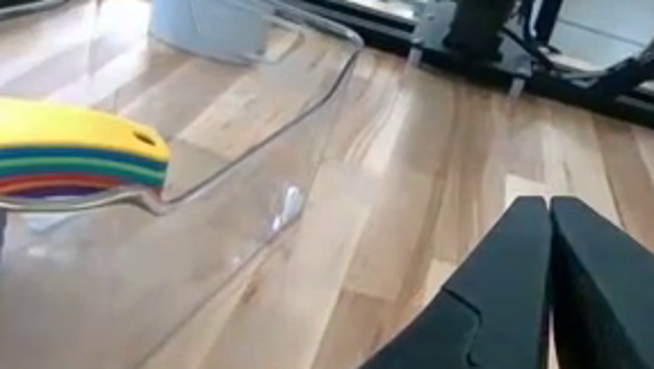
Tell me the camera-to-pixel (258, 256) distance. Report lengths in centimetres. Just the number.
42.2
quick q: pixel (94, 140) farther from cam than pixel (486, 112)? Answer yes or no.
No
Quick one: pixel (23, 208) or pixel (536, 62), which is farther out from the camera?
pixel (536, 62)
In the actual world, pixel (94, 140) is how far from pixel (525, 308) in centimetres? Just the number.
29.9
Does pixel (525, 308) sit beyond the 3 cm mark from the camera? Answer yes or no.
Yes
